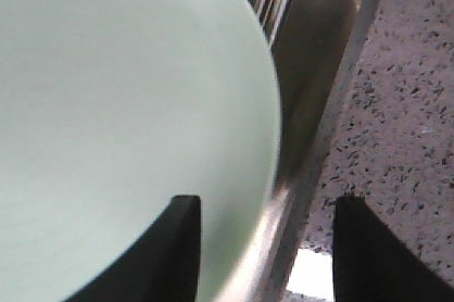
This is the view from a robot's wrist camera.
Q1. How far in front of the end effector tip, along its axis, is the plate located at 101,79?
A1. 7.6 centimeters

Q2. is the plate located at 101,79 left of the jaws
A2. yes

